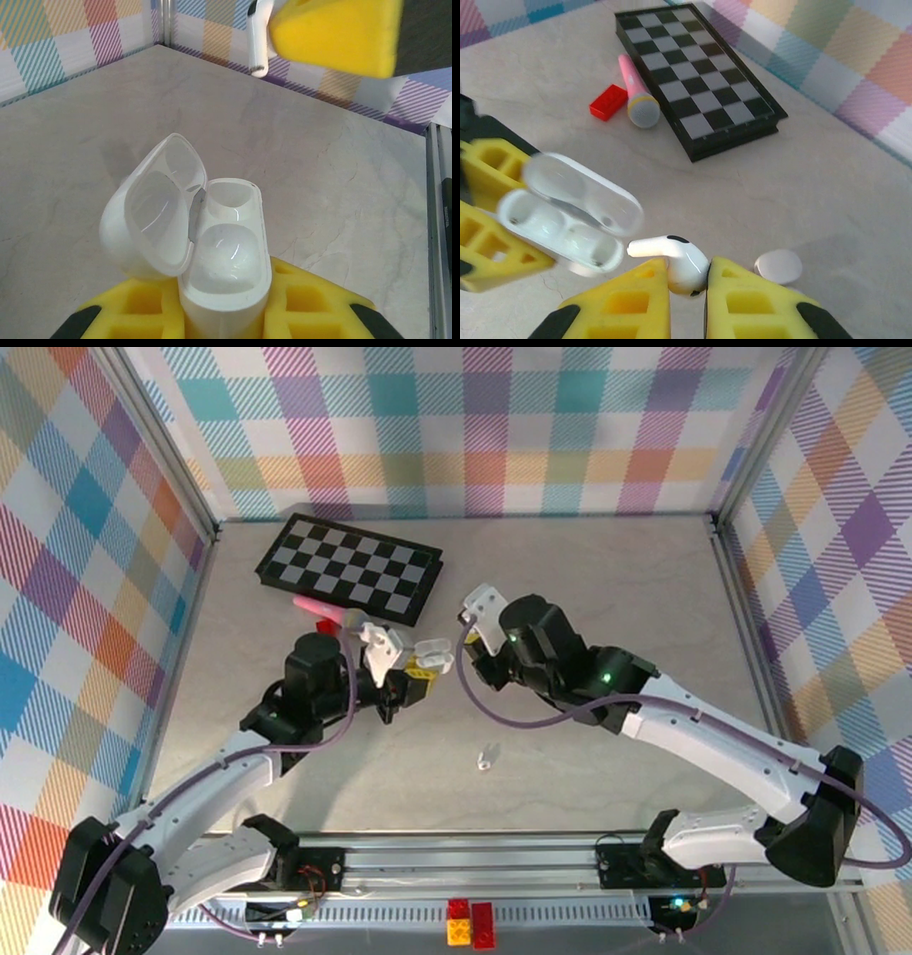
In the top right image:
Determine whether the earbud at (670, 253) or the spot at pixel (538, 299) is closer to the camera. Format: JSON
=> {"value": "earbud at (670, 253)"}
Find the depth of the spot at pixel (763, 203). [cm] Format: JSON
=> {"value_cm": 42.0}
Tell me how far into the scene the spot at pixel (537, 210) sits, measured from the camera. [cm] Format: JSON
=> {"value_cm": 12.9}
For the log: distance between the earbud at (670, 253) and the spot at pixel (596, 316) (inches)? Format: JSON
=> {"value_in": 1.3}
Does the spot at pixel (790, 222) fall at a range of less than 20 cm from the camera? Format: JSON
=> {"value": false}
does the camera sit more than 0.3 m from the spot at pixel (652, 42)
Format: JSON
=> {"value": true}
